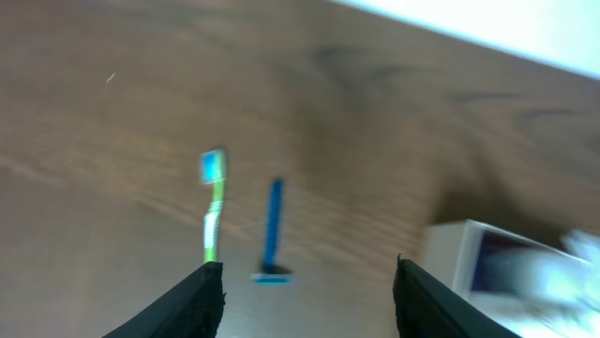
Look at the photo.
what is distance between the point at 261,49 and the point at 198,198
(A) 100mm (B) 211mm

B

Which of these two is further from the camera: the point at 198,198, the point at 261,49?
(A) the point at 261,49 (B) the point at 198,198

A

Let me know the depth of the point at 224,97.
(A) 385mm (B) 109mm (C) 58mm (D) 205mm

A

What depth would a depth sensor at the camera report for the point at 411,162?
(A) 382mm (B) 827mm

A

Estimate the camera's range to the point at 186,160.
(A) 178mm (B) 362mm

B

How far into the scene is the point at 458,116, counting from the camera?
(A) 196mm (B) 281mm (C) 137mm (D) 403mm

D

Is the point at 211,42 less than 700mm out from the lens?
(A) No (B) Yes

B

